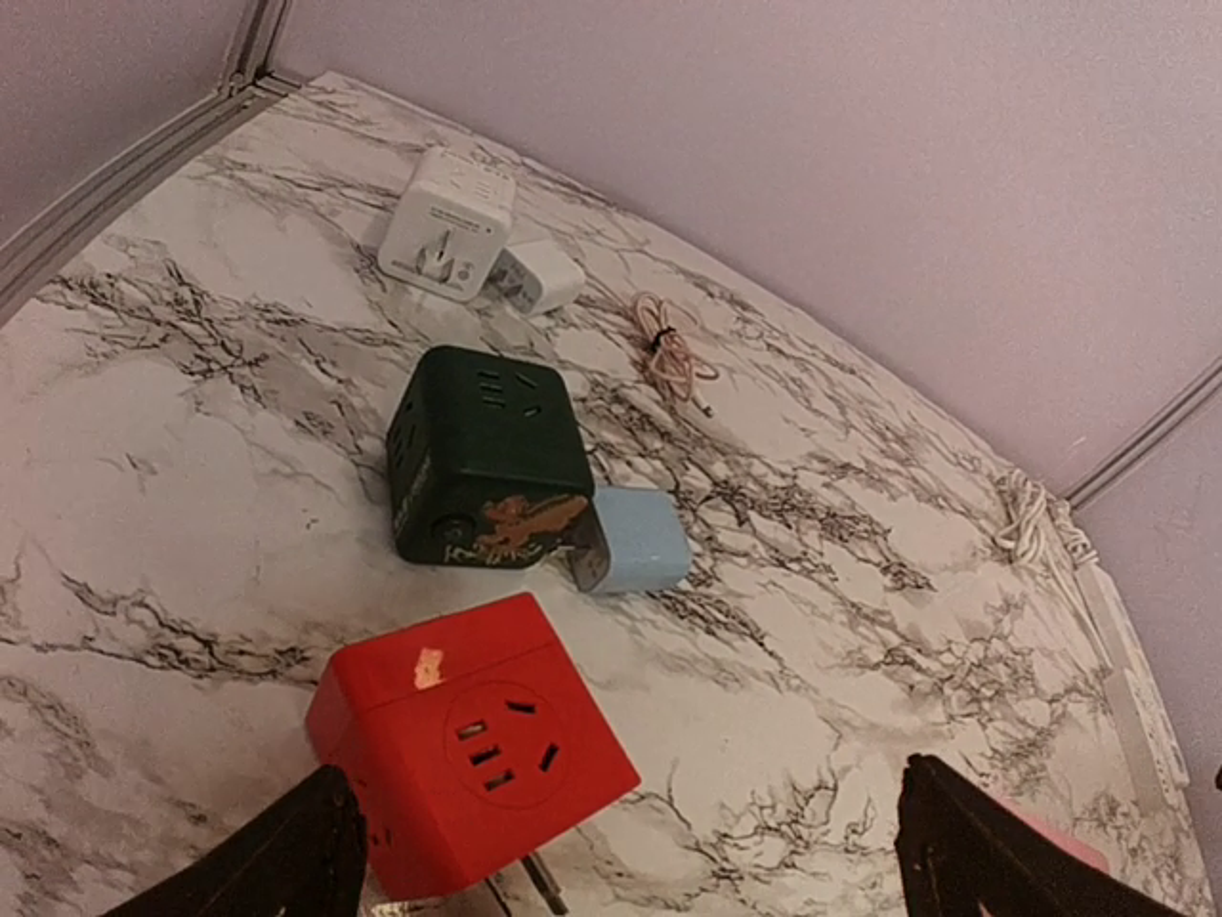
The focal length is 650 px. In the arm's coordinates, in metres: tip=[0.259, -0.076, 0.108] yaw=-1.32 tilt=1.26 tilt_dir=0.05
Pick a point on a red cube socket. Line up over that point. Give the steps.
Red cube socket: at (472, 744)
Going straight down, the gripper lands at: (514, 848)
Gap right in the picture: about -0.012 m
Gap up in the picture: about 0.022 m
Picture right, in the arm's axes = (cos(yaw), sin(yaw)) = (cos(-1.32), sin(-1.32)) = (0.248, -0.969)
Picture up, in the arm's axes = (-sin(yaw), cos(yaw)) = (0.969, 0.248)
Move = gap right * picture right + gap up * picture up = -0.012 * (0.248, -0.969) + 0.022 * (0.969, 0.248) = (0.018, 0.017) m
New position = tip + move = (0.259, -0.076) + (0.018, 0.017) = (0.277, -0.059) m
Length of the move = sqrt(0.018^2 + 0.017^2) = 0.025 m
Lined up before the move (within 0.02 m)? 0.025 >= 0.02, so no
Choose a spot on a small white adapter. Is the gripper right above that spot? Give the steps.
Small white adapter: at (451, 220)
Going straight down, the gripper lands at: (514, 848)
Gap right in the picture: about -0.061 m
Gap up in the picture: about 0.260 m
Picture right, in the arm's axes = (cos(yaw), sin(yaw)) = (cos(-1.32), sin(-1.32)) = (0.248, -0.969)
Picture up, in the arm's axes = (-sin(yaw), cos(yaw)) = (0.969, 0.248)
Move = gap right * picture right + gap up * picture up = -0.061 * (0.248, -0.969) + 0.260 * (0.969, 0.248) = (0.237, 0.124) m
New position = tip + move = (0.259, -0.076) + (0.237, 0.124) = (0.496, 0.048) m
Length of the move = sqrt(0.237^2 + 0.124^2) = 0.267 m
Lined up (within 0.02 m)? 0.267 >= 0.02, so no
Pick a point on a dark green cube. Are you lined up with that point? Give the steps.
Dark green cube: at (485, 453)
Going straight down, the gripper lands at: (514, 848)
Gap right in the picture: about -0.020 m
Gap up in the picture: about 0.112 m
Picture right, in the arm's axes = (cos(yaw), sin(yaw)) = (cos(-1.32), sin(-1.32)) = (0.248, -0.969)
Picture up, in the arm's axes = (-sin(yaw), cos(yaw)) = (0.969, 0.248)
Move = gap right * picture right + gap up * picture up = -0.020 * (0.248, -0.969) + 0.112 * (0.969, 0.248) = (0.104, 0.047) m
New position = tip + move = (0.259, -0.076) + (0.104, 0.047) = (0.363, -0.029) m
Length of the move = sqrt(0.104^2 + 0.047^2) = 0.114 m
Lined up (within 0.02 m)? 0.114 >= 0.02, so no
